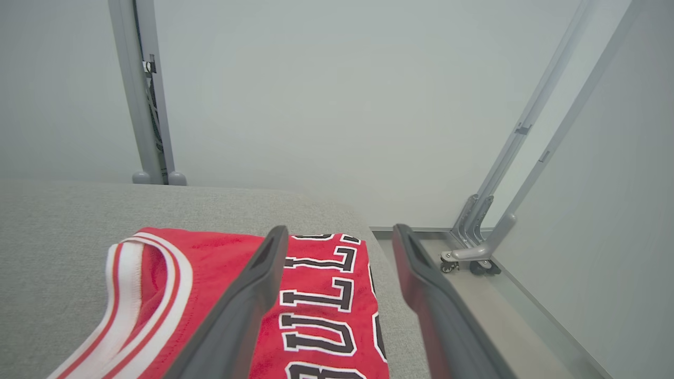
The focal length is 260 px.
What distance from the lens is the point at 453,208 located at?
977 mm

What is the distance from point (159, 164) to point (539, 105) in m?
1.06

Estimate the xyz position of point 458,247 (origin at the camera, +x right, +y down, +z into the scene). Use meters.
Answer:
(0.496, 0.152, 1.044)

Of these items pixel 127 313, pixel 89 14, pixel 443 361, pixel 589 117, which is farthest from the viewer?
pixel 589 117

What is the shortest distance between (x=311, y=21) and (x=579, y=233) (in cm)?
83.7

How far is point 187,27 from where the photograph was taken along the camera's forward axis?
0.51m

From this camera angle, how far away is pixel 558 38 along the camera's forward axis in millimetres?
663

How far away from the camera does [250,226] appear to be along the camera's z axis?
34.1 cm

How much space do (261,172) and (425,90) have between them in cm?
49.1

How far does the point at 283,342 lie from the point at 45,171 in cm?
76.3

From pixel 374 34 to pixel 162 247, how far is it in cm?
61.6

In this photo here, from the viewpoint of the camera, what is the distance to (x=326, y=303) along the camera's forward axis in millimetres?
207

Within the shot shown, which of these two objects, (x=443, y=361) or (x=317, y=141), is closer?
(x=443, y=361)

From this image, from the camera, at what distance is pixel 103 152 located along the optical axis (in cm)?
58.4

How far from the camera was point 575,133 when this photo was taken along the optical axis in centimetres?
65.5

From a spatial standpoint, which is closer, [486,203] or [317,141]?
[317,141]

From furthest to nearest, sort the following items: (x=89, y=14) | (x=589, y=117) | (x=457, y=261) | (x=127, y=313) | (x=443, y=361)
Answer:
(x=457, y=261) > (x=589, y=117) > (x=89, y=14) > (x=127, y=313) > (x=443, y=361)

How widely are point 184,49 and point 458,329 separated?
2.235 feet

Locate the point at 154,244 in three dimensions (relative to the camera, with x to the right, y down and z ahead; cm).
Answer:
(-14.6, 2.8, 20.6)

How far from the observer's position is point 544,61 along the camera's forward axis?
0.69 m

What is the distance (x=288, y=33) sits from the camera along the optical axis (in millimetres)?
551

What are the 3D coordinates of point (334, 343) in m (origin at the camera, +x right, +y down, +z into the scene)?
(-0.001, 0.096, 0.185)
